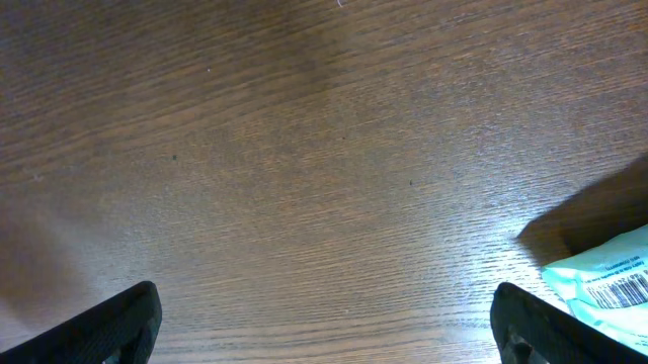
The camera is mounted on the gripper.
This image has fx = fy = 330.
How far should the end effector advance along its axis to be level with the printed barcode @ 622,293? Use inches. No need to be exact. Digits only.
2

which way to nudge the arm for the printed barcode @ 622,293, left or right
right

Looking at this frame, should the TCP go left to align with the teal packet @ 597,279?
Nope

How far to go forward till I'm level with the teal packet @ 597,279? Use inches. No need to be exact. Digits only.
2

